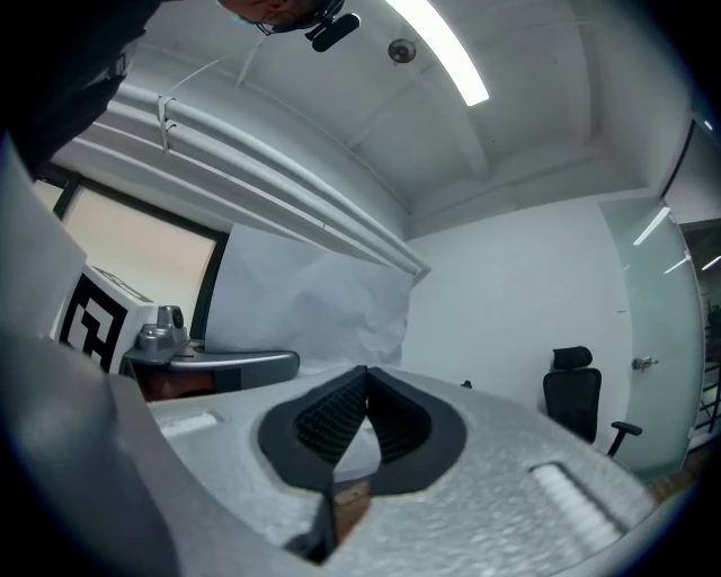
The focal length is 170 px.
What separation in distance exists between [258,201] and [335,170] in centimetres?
102.0

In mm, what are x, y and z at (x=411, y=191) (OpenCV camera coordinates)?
(769, -1484, 2424)

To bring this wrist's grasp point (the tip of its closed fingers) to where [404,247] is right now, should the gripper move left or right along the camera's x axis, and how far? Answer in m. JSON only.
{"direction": "right", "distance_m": 0.423}

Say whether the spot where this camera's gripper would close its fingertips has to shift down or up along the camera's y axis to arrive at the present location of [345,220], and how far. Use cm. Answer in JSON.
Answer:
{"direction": "up", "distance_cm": 59.6}

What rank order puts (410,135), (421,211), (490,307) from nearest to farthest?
(490,307)
(410,135)
(421,211)

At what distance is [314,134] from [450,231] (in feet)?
6.567

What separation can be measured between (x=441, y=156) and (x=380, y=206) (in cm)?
108.0

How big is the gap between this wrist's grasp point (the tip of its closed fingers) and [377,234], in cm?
142.7

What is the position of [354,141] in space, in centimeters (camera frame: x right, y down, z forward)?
(-10.5, -175.3, 170.7)

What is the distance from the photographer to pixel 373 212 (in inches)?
82.04

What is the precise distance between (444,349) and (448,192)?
7.124ft

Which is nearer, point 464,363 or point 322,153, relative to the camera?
point 464,363

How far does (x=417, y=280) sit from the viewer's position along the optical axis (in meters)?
2.082

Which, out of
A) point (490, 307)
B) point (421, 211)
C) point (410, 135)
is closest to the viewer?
point (490, 307)

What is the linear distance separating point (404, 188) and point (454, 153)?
0.884 metres

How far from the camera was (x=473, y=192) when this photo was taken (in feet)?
6.176

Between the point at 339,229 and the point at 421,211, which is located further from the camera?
the point at 421,211

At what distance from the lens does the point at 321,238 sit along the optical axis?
1557 mm

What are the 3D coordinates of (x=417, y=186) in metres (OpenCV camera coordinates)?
(0.834, -1.514, 2.328)

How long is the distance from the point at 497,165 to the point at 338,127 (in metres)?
2.127

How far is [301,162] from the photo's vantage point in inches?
57.18

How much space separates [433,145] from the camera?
1685 millimetres

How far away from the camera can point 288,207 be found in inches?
47.46

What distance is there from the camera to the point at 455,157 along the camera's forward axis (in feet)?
5.769

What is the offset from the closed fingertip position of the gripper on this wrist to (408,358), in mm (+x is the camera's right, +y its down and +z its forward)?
(533, 803, 1736)

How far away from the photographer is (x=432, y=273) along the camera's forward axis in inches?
77.14

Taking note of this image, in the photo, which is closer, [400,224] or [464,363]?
[464,363]
